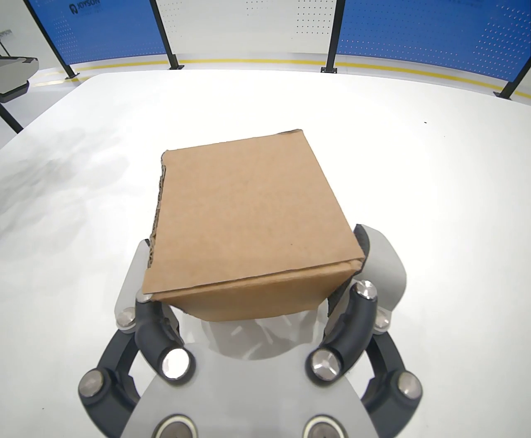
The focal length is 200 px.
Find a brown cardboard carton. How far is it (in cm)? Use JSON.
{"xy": [244, 215], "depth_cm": 8.9}
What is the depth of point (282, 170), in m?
0.104
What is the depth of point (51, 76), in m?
2.242
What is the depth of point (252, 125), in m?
0.283
